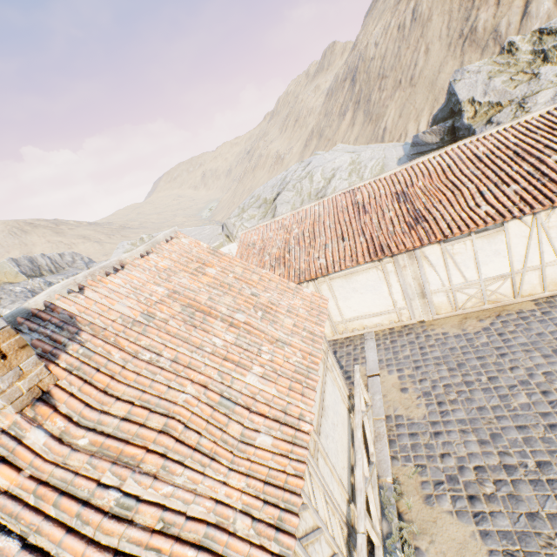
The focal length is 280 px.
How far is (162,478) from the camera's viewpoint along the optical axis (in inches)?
112

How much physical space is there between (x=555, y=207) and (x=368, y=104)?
47.2 m

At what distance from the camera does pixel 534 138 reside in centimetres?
797

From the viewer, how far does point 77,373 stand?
344 cm

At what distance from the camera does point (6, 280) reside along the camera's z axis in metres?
37.7

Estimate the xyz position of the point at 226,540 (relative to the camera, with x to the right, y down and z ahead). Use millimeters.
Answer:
(-486, 2460, 2611)

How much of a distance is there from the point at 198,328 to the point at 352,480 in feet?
13.3

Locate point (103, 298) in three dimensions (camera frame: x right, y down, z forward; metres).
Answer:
(-2.83, 0.32, 4.50)

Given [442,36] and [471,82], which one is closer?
[471,82]

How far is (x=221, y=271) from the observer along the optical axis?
6.41 metres

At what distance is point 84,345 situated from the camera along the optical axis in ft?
12.4

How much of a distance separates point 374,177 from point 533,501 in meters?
9.49

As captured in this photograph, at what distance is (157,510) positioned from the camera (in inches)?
103

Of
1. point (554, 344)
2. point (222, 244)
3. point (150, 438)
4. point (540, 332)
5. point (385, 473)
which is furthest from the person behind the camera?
point (222, 244)

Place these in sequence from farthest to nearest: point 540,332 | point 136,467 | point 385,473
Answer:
point 540,332
point 385,473
point 136,467

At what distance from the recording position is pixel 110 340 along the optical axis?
3975 mm

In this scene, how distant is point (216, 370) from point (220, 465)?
128cm

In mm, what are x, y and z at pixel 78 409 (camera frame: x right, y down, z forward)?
(-2213, 1451, 3086)

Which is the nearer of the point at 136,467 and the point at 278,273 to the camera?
the point at 136,467

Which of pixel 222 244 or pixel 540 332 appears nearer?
pixel 540 332

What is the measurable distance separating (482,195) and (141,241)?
115ft

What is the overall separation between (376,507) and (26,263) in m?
50.8

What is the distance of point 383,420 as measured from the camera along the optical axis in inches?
265
